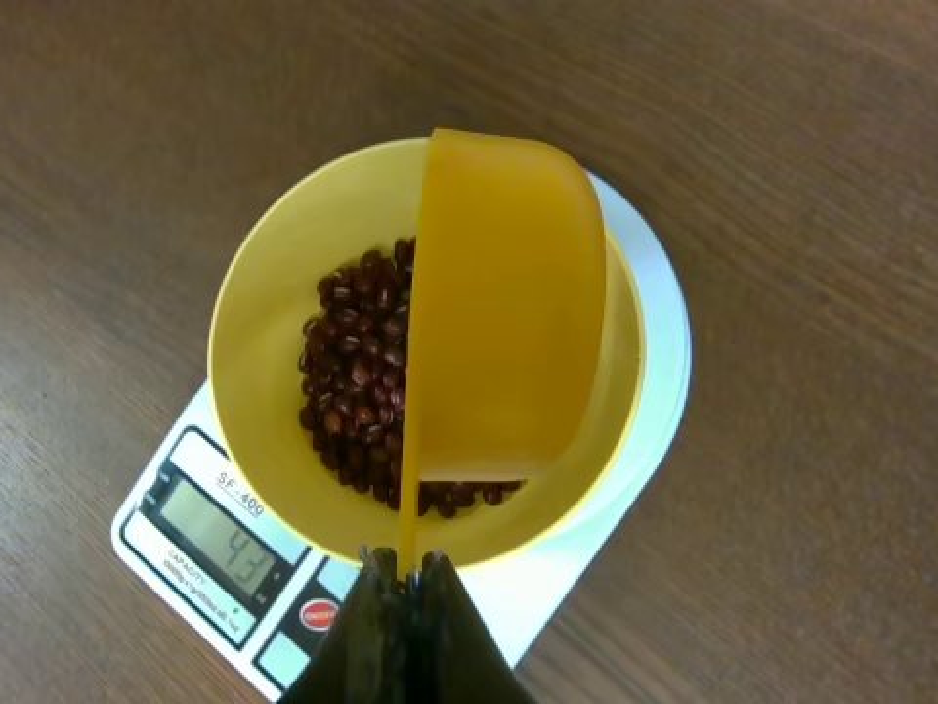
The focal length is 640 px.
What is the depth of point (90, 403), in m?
0.280
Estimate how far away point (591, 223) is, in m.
0.109
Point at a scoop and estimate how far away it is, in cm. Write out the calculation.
Position in the image: (507, 304)
Edge pixels: (408, 350), (597, 367)
Apparent span = √((597 − 408)² + (367 − 350)²) = 190 px
Real span ≈ 3.2 cm
Depth = focal length × real span / apparent span = 640 × 3.2 / 190 = 10.8 cm
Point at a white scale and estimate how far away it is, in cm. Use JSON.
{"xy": [251, 583], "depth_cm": 23.4}
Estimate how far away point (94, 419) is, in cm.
27.8
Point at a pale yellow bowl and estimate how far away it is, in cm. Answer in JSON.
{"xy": [346, 212], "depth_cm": 20.1}
